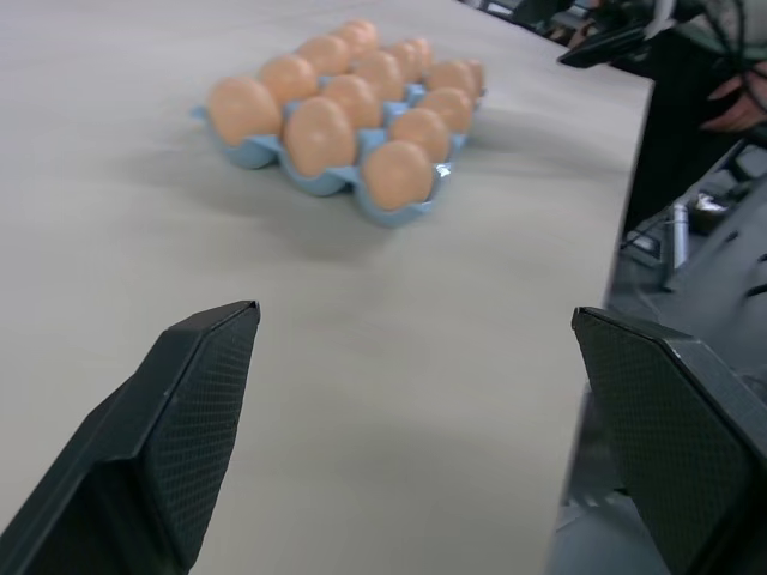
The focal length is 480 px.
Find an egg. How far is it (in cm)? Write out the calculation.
Pixel: (243, 110)
Endpoints: (210, 118), (273, 99)
Apparent size = √((273 − 210)² + (118 − 99)²) = 66 px
Actual size ≈ 3.5 cm
Depth = focal length × actual size / apparent size = 480 × 3.5 / 66 = 25.5 cm
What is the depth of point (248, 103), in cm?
24.4
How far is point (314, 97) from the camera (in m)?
0.26
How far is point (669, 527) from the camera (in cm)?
6.9
